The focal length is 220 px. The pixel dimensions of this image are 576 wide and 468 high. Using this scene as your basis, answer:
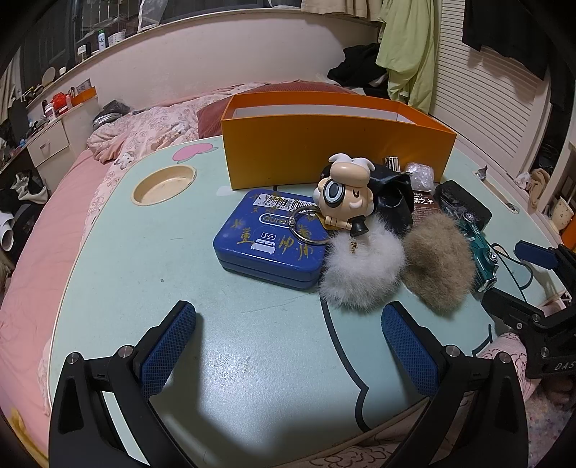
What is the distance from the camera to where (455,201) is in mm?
146

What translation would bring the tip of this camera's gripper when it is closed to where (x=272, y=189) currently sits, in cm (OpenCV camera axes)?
(-1.3, -8.1, 6.6)

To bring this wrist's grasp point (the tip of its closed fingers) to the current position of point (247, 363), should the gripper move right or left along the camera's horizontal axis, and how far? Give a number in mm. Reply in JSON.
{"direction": "left", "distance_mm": 20}

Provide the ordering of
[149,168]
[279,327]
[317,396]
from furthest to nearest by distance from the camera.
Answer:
1. [149,168]
2. [279,327]
3. [317,396]

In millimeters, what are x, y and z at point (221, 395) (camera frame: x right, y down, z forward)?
(-31, 73, 83)

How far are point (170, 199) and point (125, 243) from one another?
6.2cm

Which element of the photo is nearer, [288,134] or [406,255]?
[406,255]

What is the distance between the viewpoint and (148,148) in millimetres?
494

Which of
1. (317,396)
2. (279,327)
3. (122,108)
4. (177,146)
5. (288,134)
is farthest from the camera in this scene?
(122,108)

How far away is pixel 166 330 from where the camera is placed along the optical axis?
80 millimetres

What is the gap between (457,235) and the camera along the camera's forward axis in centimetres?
10.1

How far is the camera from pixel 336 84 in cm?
103.5

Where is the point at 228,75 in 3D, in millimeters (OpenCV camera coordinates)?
(-348, -975, 1003)

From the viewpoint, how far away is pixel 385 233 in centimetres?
11.8

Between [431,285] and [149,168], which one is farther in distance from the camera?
[149,168]

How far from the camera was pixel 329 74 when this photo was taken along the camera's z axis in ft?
3.491

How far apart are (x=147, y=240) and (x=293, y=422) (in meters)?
0.161

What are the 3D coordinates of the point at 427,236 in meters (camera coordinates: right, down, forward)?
(0.074, -0.002, 0.100)

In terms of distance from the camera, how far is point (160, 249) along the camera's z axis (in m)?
0.146

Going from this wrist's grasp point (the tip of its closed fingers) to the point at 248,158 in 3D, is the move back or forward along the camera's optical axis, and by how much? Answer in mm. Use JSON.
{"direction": "forward", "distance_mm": 47}

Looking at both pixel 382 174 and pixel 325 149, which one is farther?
pixel 325 149

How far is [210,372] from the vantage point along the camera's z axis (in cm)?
9.1

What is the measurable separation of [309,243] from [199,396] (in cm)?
10.0

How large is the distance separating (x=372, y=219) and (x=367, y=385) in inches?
3.66

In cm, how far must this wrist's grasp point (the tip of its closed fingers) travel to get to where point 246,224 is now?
5.1

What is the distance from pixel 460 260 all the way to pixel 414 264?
0.097ft

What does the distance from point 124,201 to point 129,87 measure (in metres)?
1.342
